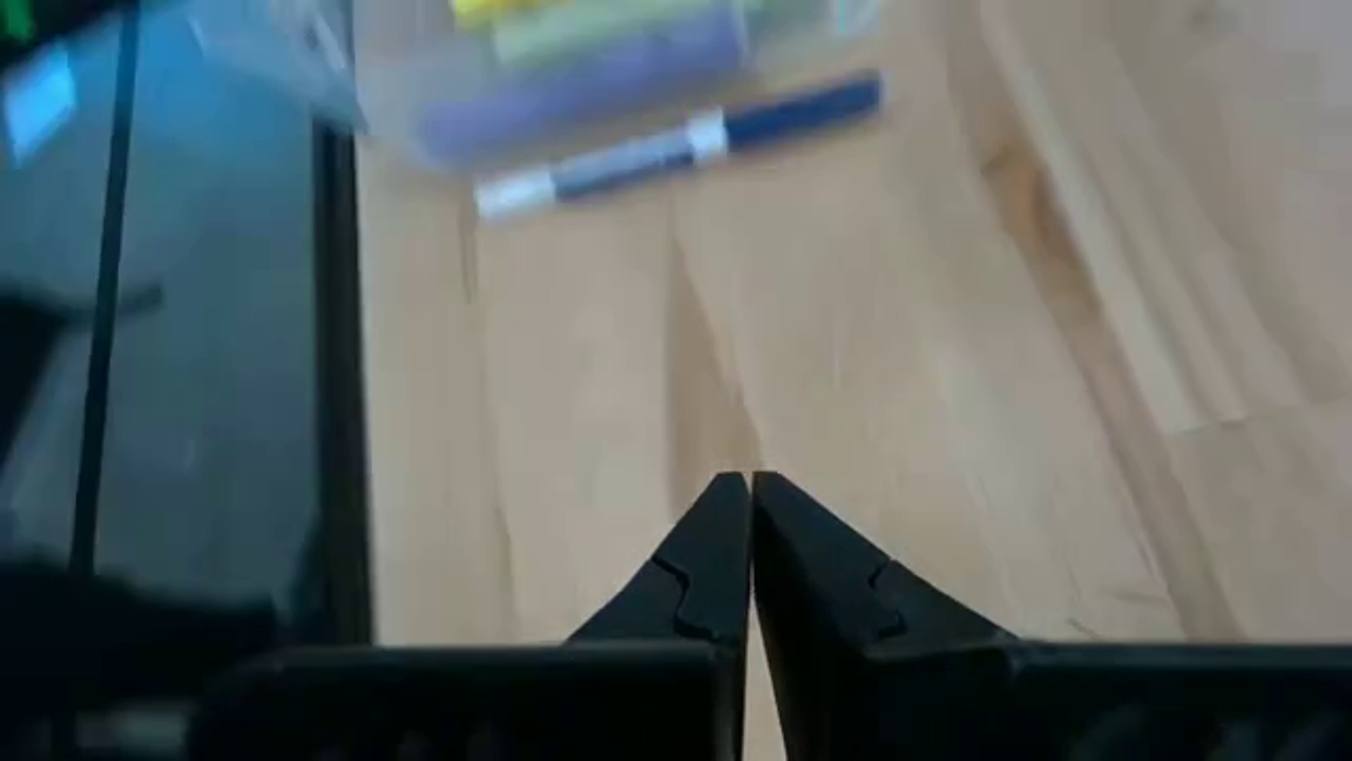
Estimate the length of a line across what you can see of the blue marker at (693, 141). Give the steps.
Actual size ≈ 14.2 cm
Edge pixels: (477, 206), (880, 85)
Apparent size = √((880 - 477)² + (206 - 85)²) = 421 px
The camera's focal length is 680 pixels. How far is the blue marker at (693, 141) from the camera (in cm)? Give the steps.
Distance from the camera = focal length · actual size / apparent size = 680 · 14.2 / 421 = 22.9 cm
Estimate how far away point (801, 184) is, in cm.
20.6
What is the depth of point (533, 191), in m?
0.240
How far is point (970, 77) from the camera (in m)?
0.197
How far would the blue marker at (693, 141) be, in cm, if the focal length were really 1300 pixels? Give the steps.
Distance from the camera = focal length · actual size / apparent size = 1300 · 14.2 / 421 = 43.8 cm
